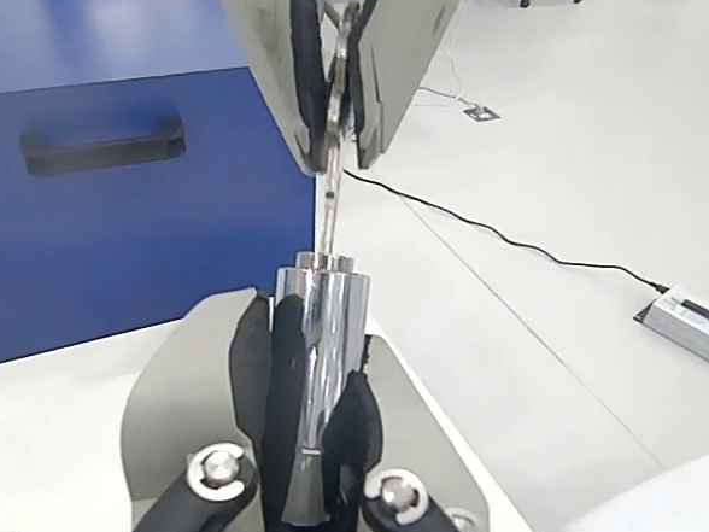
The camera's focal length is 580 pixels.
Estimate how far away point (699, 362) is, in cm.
142.2
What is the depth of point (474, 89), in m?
2.67
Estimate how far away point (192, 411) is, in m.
0.09
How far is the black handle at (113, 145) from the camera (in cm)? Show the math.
Actual size ≈ 13.8 cm
Endpoints: (23, 157), (183, 136)
Apparent size = √((183 − 23)² + (157 − 136)²) = 161 px
Depth = focal length × actual size ÷ apparent size = 580 × 13.8 ÷ 161 = 49.7 cm
